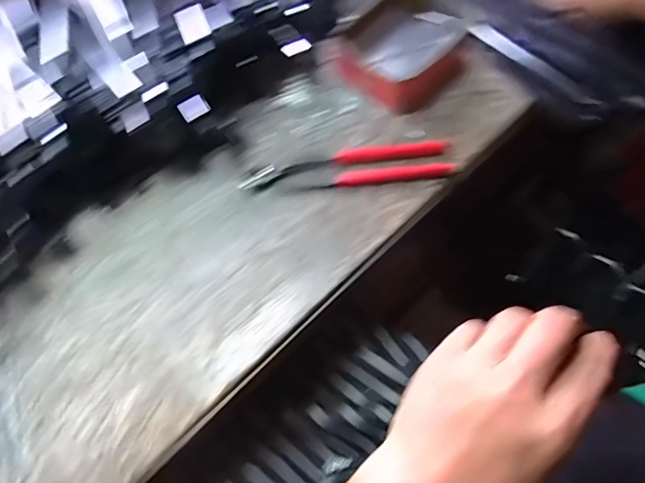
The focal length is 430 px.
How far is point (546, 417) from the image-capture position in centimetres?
18.5

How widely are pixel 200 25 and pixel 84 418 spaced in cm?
34.4

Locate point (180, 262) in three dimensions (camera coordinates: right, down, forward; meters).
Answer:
(-0.128, 0.019, 0.384)

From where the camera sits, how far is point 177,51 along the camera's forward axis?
0.37 m

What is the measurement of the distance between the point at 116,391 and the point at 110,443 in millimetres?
39

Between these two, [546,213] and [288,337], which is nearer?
[288,337]

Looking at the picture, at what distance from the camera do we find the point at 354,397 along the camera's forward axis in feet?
1.52

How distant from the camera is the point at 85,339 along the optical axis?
371 mm

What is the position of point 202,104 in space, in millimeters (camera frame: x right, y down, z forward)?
(-107, -122, 379)

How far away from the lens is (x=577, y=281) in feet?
3.02

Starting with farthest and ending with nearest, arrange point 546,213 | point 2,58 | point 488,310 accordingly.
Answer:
point 488,310
point 546,213
point 2,58

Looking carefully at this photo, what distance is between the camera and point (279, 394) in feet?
1.54

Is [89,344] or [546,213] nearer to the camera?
[89,344]

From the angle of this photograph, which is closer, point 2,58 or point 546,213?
point 2,58

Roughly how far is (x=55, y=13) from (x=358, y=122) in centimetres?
31.6

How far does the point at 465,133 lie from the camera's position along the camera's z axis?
1.370ft

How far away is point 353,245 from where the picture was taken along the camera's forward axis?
391 mm

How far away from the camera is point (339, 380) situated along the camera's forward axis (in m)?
0.48

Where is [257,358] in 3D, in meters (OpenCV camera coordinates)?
(-0.055, 0.099, 0.361)

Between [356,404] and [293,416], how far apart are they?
7.1 centimetres

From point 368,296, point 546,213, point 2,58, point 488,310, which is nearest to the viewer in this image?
point 2,58

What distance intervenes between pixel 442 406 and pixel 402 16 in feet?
1.40

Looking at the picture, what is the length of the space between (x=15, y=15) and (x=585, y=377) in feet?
1.79
